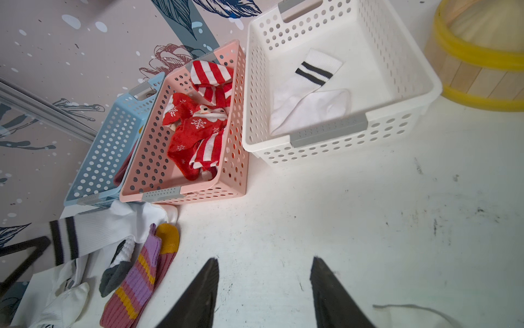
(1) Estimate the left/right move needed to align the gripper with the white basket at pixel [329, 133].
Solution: 0.069 m right
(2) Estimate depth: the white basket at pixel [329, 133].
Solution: 0.197 m
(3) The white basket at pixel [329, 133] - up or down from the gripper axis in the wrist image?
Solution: up
